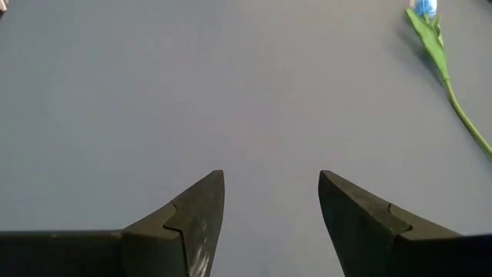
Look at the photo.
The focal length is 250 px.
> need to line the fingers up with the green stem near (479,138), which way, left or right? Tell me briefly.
The green stem near (479,138) lies to the gripper's right.
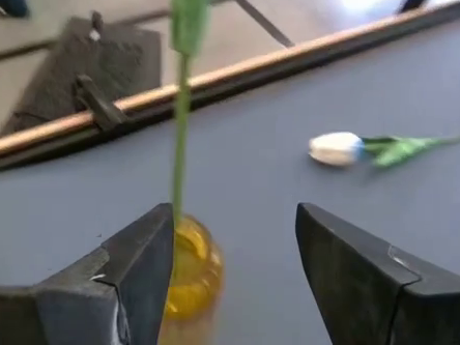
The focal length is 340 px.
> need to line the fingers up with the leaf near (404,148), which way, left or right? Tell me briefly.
The leaf near (404,148) lies to the gripper's right.
